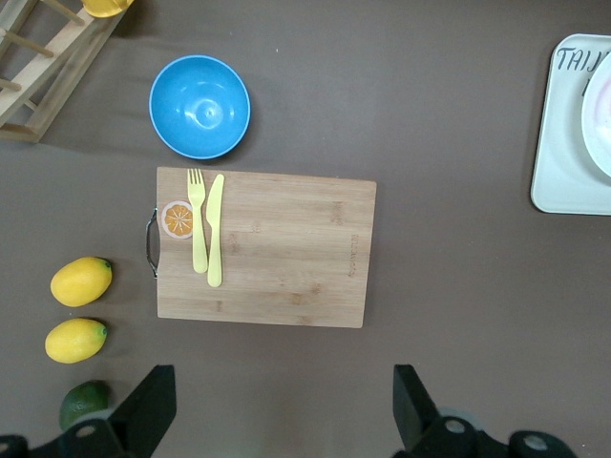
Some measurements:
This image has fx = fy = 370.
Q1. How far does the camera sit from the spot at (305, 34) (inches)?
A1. 21.1 in

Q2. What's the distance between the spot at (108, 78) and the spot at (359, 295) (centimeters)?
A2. 49.7 cm

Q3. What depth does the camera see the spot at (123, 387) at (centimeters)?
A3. 61.5 cm

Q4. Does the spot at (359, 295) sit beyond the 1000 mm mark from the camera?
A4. no

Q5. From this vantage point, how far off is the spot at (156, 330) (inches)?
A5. 23.7 in

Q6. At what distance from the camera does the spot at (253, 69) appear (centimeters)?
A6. 54.1 cm

